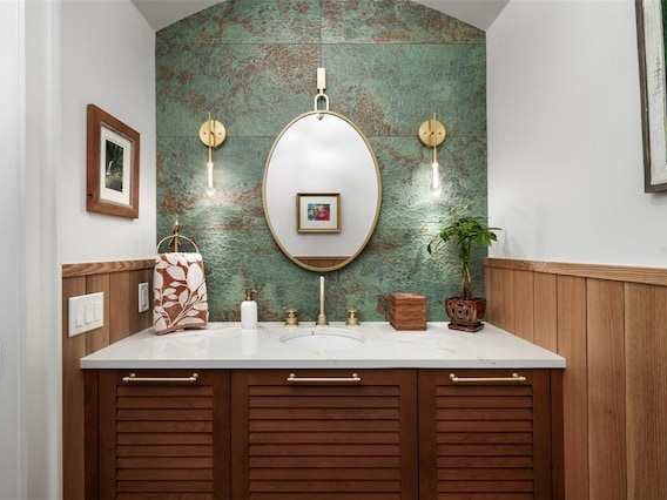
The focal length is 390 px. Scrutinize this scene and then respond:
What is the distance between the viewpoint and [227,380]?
128 centimetres

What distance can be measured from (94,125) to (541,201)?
1667 millimetres

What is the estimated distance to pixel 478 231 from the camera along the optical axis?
5.55 ft

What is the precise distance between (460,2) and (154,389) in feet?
6.74

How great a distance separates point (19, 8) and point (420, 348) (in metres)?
1.62

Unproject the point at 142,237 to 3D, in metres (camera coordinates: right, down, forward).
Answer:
(-0.87, -0.06, 1.77)

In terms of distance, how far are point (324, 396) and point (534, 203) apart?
108cm

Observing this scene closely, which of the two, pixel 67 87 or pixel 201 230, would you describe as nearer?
pixel 67 87

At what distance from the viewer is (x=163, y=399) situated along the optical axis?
1.28 meters

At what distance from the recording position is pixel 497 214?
1857 millimetres

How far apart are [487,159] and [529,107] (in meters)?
0.39

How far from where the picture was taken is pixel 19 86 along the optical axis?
42.3 inches

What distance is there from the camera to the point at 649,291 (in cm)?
98

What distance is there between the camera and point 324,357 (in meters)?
1.29

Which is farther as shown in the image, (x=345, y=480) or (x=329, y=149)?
(x=329, y=149)

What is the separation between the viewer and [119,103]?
158 cm

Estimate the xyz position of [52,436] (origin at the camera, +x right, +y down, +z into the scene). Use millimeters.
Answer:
(-852, 564, 1163)

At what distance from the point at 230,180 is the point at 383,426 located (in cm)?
131

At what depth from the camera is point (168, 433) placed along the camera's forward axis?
1.28 meters

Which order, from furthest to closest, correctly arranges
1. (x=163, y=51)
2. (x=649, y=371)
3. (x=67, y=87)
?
(x=163, y=51) → (x=67, y=87) → (x=649, y=371)

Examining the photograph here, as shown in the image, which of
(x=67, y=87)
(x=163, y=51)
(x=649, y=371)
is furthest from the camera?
(x=163, y=51)

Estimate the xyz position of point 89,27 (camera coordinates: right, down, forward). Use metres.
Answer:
(-0.87, -0.79, 1.37)

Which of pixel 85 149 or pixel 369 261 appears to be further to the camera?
pixel 369 261
